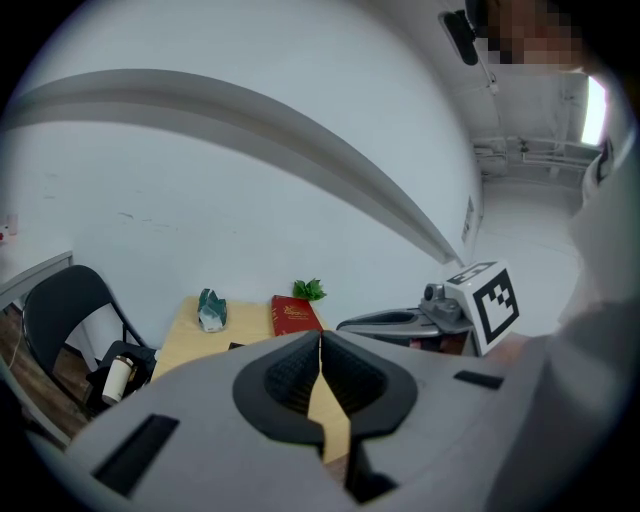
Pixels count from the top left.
I'd like the distance from the camera to point (445, 221). Reply in plain English.
Answer: Around 40.9 inches.
So how far away from us is point (248, 270) in this picture? Reply in plain English.
Answer: It's 24.1 inches away.
Check whether the distance from the camera to point (302, 246) is below 20 inches. (yes/no)
Answer: No
